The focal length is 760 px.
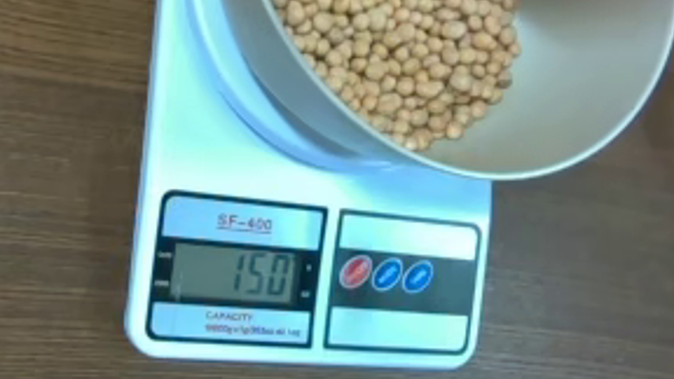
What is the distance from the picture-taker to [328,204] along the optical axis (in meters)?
0.304

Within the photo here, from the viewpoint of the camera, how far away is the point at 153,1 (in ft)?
0.976

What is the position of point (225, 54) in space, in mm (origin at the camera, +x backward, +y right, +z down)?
(-266, -40, -48)

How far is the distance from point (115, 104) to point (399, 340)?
0.488ft

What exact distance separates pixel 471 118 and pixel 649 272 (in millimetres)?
165

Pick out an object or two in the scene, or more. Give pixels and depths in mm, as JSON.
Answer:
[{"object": "white bowl", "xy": [607, 40], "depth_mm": 295}, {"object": "white scale", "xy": [307, 279], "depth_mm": 301}]

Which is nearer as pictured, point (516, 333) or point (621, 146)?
point (516, 333)

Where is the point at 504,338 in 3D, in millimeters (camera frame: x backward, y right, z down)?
(-367, 73, 67)

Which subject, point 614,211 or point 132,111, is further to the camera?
point 614,211

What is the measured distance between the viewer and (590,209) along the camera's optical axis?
15.65 inches

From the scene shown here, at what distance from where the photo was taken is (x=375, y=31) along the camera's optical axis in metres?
0.283

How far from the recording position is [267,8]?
20.4cm

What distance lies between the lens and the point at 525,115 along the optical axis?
0.961 ft

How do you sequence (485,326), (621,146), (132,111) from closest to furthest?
(132,111) → (485,326) → (621,146)

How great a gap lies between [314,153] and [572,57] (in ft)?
0.341

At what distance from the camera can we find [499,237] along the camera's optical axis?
37.0 cm

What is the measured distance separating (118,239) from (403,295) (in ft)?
0.388

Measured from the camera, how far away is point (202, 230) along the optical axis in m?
0.279
